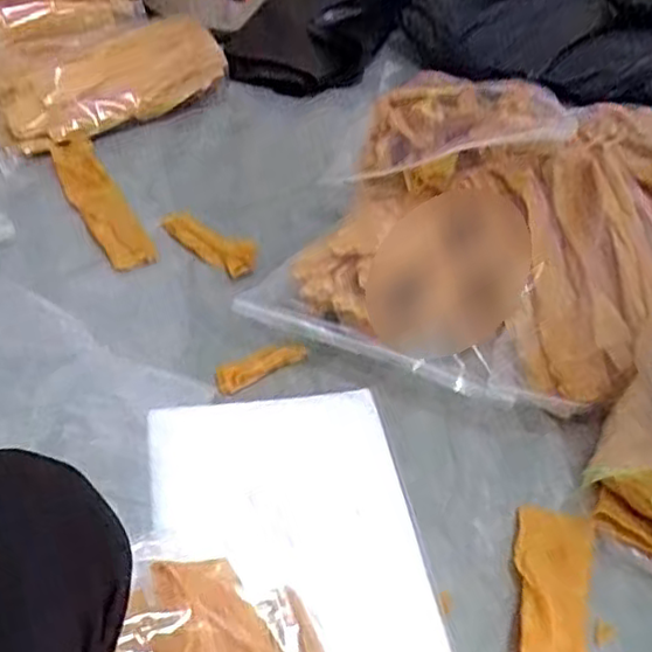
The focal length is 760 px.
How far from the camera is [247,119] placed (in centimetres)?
128.1

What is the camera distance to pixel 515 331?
34.03 inches

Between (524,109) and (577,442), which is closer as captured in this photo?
(577,442)

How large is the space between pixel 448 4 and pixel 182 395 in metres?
0.868

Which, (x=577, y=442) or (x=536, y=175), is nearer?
(x=577, y=442)

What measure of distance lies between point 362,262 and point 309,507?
0.311m

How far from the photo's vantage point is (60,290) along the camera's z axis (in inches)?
37.46

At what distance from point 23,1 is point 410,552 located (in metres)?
1.084

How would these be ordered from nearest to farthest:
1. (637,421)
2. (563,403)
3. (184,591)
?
(184,591)
(637,421)
(563,403)

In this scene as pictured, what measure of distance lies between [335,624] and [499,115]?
2.225 feet

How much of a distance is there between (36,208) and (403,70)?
0.678m

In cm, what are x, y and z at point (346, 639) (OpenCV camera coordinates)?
(1.9, 29.1, 67.8)

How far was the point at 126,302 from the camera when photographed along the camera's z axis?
97.4cm

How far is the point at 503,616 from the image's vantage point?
0.712 meters

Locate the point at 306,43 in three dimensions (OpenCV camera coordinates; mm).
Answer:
(-39, -506, 1434)

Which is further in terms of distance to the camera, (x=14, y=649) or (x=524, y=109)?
(x=524, y=109)

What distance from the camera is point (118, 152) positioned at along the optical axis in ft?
3.899

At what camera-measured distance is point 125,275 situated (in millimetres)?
1021

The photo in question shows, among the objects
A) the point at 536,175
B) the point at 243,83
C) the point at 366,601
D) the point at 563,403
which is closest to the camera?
the point at 366,601

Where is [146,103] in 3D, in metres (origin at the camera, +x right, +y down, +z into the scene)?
(-0.287, -0.351, 1.226)

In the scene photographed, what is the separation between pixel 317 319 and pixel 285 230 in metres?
0.243

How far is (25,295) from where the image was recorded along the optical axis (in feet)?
3.075

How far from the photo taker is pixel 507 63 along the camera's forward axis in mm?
1297
